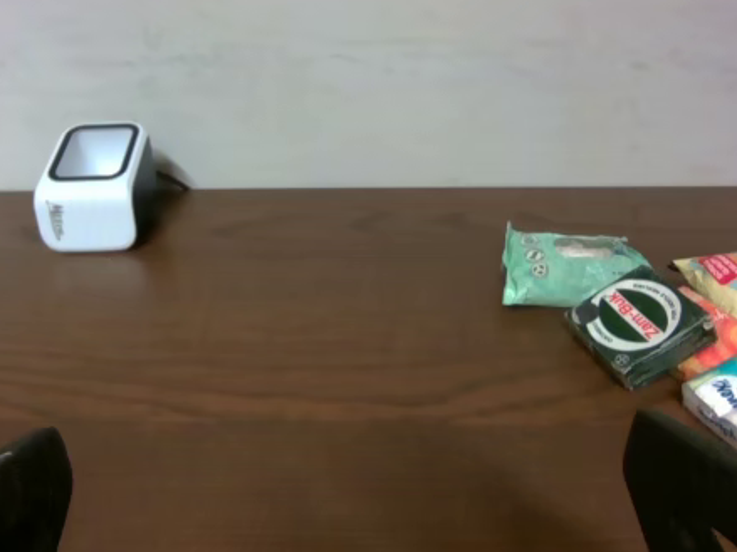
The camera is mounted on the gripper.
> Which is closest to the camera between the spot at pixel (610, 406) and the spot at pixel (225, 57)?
The spot at pixel (610, 406).
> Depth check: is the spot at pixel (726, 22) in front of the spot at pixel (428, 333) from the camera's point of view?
No.
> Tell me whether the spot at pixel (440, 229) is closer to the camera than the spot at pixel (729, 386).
No.
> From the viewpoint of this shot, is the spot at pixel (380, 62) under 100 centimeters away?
Yes.
